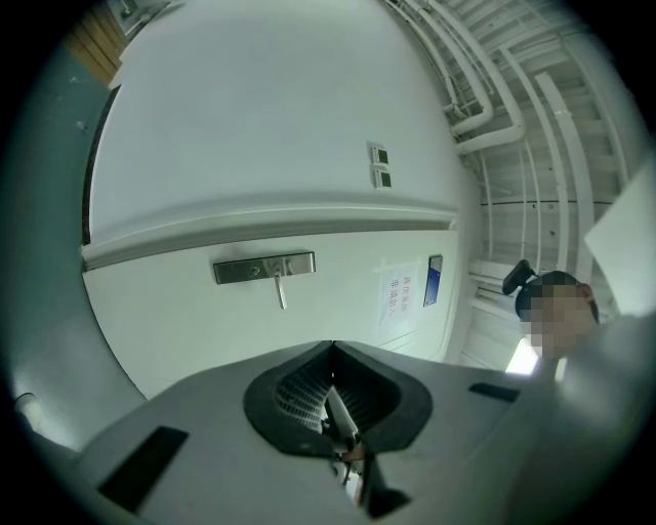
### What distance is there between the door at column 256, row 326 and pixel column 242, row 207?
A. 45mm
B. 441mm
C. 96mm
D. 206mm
B

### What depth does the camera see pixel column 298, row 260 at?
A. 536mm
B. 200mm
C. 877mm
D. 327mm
A

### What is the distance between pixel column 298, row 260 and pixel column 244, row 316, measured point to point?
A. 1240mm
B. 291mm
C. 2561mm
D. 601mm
B

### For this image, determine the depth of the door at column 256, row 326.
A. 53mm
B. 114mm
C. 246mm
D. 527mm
D

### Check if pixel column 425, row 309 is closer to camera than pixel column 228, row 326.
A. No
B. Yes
A

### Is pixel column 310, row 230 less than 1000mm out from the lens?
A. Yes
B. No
A

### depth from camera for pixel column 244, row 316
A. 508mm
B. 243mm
A

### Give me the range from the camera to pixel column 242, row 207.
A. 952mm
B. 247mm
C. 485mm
C

